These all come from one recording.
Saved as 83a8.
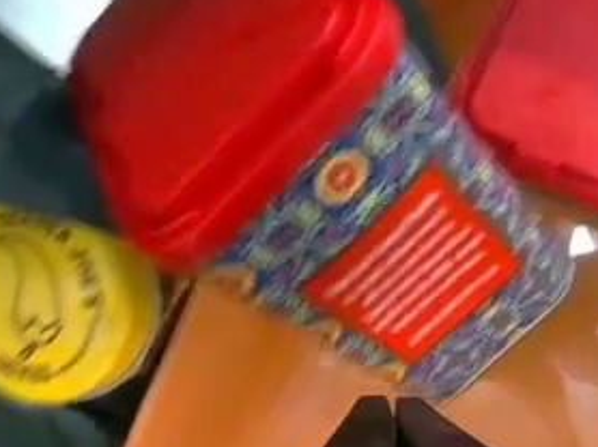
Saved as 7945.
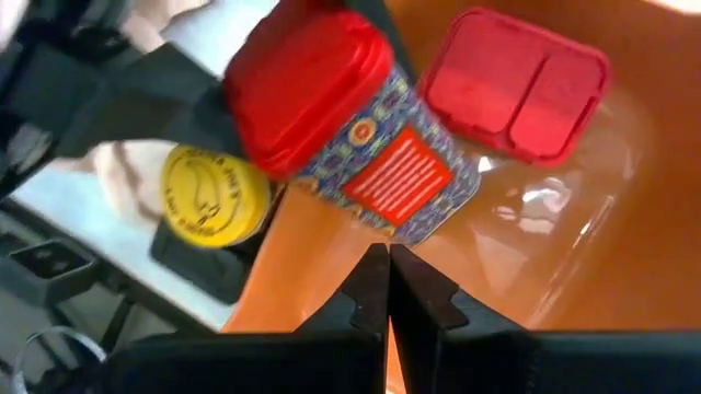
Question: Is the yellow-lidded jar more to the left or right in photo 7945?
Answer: left

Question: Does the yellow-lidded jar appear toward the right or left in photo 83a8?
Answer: left

